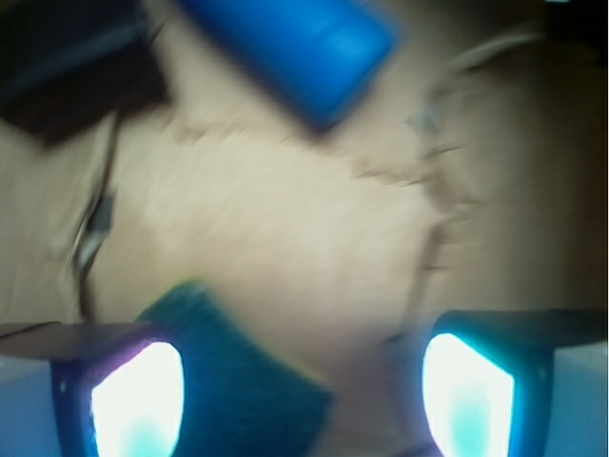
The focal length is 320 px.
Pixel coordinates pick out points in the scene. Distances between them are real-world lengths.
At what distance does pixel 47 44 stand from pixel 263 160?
66 millimetres

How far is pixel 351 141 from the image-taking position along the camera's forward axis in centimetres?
10.5

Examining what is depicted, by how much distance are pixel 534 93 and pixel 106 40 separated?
0.141m

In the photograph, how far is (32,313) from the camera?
90 millimetres

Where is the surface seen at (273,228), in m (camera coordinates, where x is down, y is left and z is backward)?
(-0.002, 0.005, -0.101)

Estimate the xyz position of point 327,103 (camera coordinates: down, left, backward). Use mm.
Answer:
(-37, -11, -88)

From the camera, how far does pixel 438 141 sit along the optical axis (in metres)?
0.107

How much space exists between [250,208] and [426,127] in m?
0.067

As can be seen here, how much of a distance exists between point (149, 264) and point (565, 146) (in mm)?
151

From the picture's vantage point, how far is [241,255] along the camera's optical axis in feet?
0.324

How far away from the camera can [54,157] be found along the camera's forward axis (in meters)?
0.095

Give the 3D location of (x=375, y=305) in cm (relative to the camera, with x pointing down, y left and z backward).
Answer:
(2.3, -2.8, -10.1)

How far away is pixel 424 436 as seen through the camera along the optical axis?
100mm

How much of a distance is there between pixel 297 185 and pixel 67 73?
2.76 inches

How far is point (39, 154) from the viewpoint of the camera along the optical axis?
94 millimetres

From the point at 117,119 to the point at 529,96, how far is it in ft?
0.474

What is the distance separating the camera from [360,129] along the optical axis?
0.347 ft

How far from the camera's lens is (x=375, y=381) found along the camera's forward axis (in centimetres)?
9.9
